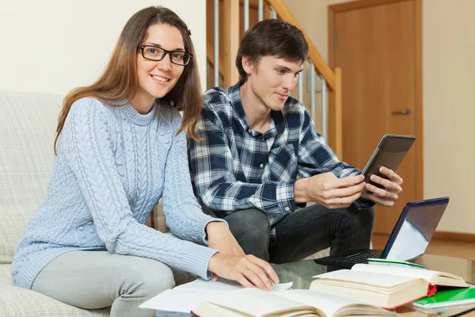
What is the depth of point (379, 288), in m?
1.087
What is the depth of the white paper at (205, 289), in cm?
105.4
